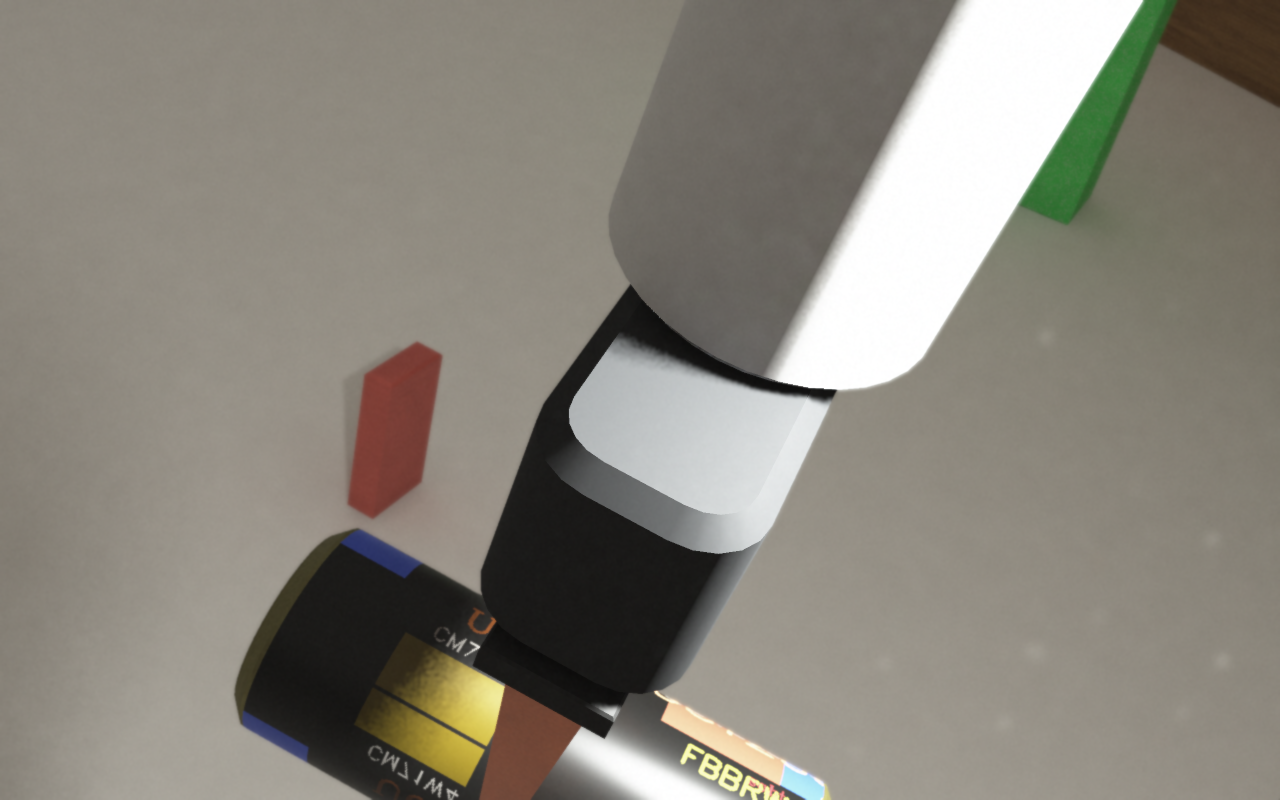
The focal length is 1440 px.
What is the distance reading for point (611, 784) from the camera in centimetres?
31.1

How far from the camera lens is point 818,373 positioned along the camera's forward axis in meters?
0.209

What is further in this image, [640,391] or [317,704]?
[317,704]

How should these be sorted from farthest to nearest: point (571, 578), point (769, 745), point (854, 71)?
point (769, 745), point (571, 578), point (854, 71)

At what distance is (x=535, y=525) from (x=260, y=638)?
140 mm

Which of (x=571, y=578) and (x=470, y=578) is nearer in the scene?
(x=571, y=578)

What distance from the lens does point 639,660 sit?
210 millimetres

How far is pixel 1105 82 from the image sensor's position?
2.807 meters

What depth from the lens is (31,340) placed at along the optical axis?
1918 mm

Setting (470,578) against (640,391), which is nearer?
(640,391)

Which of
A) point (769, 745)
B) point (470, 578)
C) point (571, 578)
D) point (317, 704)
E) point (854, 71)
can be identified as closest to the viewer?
point (854, 71)

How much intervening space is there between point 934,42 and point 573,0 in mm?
3374

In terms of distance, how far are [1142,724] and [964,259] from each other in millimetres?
1730

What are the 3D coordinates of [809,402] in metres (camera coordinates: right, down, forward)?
(0.025, 0.000, 0.214)

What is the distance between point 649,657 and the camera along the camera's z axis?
8.25 inches

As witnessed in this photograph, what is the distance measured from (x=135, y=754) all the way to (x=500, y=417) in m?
0.735

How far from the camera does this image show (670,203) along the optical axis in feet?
0.664

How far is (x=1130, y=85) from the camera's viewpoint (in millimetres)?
2812

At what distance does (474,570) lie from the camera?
174.2 centimetres

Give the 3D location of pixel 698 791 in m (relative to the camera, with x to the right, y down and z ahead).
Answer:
(0.013, 0.085, 0.313)

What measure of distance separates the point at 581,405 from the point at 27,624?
1.493 metres

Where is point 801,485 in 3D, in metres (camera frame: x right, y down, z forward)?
(0.228, 0.121, 2.028)
